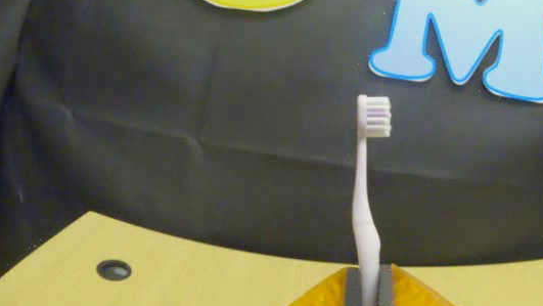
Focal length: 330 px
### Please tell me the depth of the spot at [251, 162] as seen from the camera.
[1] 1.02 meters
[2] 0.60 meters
[2]

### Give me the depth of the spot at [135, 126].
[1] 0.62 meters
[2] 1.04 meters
[1]

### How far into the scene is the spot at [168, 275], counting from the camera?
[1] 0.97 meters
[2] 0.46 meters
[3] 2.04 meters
[2]

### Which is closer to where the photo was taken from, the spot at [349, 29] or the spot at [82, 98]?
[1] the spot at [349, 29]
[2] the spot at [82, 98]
[1]

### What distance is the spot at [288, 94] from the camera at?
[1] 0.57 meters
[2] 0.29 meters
[1]

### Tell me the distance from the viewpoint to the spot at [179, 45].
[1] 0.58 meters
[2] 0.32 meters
[1]

